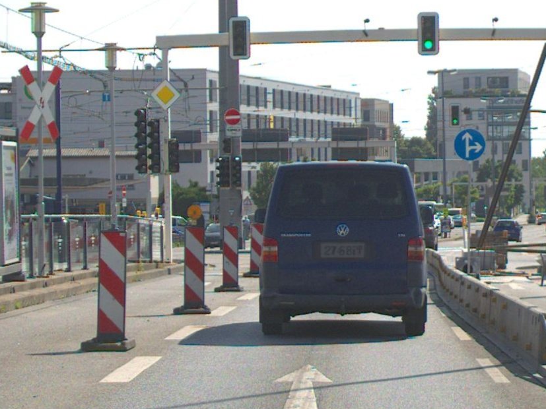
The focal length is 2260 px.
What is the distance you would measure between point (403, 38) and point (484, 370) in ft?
121

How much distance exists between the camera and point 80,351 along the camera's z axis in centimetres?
2229

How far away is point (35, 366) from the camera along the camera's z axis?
66.3 feet

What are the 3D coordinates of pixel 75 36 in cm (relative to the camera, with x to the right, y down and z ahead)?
(-327, -277, 3760)

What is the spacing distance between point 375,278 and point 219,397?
23.4 ft

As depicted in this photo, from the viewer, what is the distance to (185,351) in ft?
73.2

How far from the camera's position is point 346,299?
951 inches

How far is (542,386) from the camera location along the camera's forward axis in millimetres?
18147

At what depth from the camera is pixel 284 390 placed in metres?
17.8

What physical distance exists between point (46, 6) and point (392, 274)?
14.6 metres

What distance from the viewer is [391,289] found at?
79.5 ft

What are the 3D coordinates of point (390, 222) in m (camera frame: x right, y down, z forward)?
(1.26, 0.19, 24.29)

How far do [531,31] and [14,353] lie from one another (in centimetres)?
3547

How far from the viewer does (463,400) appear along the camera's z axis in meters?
16.8

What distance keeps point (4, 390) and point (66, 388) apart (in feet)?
1.58

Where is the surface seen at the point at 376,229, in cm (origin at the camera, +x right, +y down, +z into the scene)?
(111, 27, 2425)

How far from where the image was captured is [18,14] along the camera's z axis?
37.5 metres
